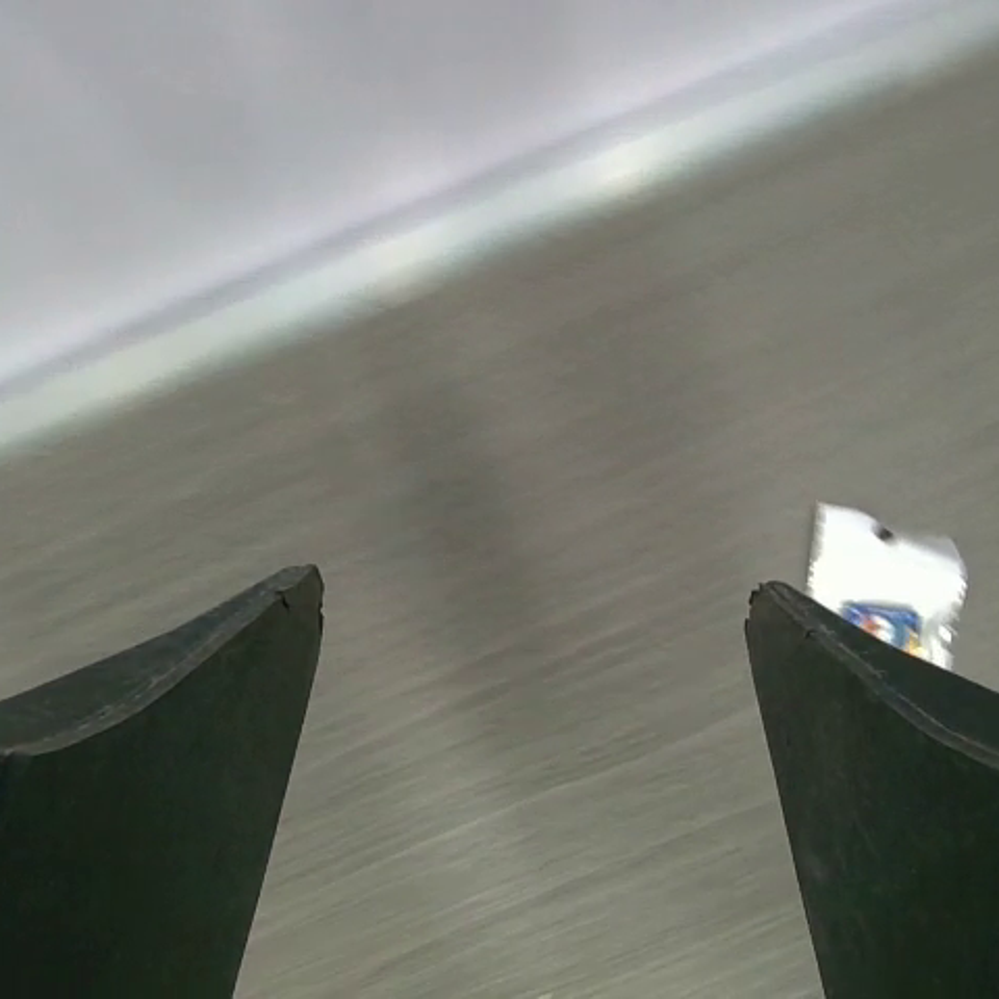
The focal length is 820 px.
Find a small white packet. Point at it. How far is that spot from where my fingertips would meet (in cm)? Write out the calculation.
Where the fingertips would meet: pixel (531, 597), depth ~ 14.9 cm
Small white packet: pixel (887, 587), depth ~ 30.1 cm
Ahead = object depth - fingertip depth = 30.1 - 14.9 = 15.2 cm
Right of the fingertips ~ 12.9 cm
Down from the fingertips ~ 1.5 cm
Total distance = sqrt(ahead**2 + right**2 + down**2) = sqrt(15.2**2 + 12.9**2 + 1.5**2) = 20.0 cm
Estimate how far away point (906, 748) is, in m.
0.086
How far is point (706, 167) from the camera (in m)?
0.333
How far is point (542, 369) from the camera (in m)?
0.326
